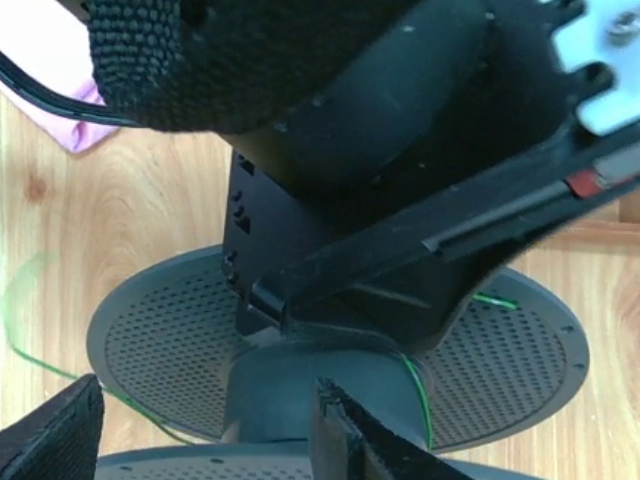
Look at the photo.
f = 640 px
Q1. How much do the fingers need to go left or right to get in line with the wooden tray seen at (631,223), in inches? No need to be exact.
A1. About 11 inches right.

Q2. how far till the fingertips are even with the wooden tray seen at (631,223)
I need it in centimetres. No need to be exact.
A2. 23 centimetres.

